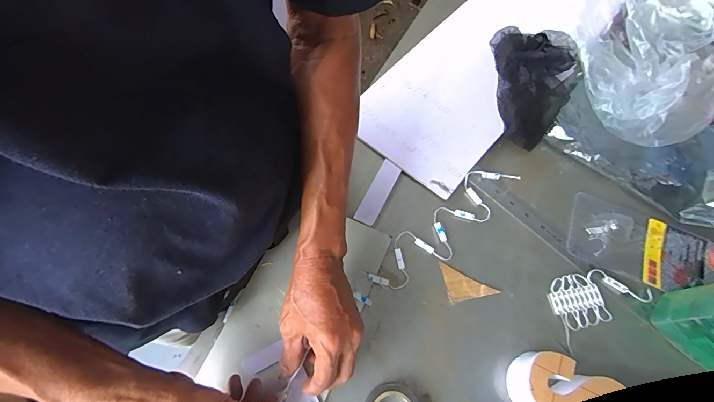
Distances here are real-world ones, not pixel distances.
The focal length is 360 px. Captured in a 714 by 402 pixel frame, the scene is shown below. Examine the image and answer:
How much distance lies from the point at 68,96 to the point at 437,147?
43.9 cm

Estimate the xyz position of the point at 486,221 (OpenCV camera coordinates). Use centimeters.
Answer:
(17.7, 2.8, 48.9)

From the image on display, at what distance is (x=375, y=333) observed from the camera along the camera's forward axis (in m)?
0.424

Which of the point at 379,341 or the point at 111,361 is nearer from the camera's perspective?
the point at 111,361

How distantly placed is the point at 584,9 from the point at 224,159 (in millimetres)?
664

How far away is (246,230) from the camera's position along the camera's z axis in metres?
0.307

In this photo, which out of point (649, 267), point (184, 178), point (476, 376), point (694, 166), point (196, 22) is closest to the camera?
point (196, 22)

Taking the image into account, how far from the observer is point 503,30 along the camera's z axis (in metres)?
0.562

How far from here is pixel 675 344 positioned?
432 mm

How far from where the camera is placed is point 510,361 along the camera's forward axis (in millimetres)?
420

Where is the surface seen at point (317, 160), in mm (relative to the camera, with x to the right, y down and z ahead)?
(-40, -40, 355)

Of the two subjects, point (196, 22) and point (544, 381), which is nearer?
point (196, 22)

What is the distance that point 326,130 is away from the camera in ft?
1.145

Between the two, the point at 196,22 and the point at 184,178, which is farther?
the point at 184,178

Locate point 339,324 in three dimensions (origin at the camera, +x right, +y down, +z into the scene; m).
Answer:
(-0.017, 0.116, 0.337)

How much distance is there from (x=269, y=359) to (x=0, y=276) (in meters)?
0.250

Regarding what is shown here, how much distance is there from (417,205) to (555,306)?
8.35 inches

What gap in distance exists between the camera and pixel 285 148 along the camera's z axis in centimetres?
33.5

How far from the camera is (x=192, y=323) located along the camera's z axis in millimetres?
392

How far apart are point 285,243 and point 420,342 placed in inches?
7.94

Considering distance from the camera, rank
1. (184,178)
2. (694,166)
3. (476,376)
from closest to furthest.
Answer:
(184,178) < (476,376) < (694,166)

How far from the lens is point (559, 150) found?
1.760ft

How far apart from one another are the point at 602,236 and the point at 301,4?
1.527ft
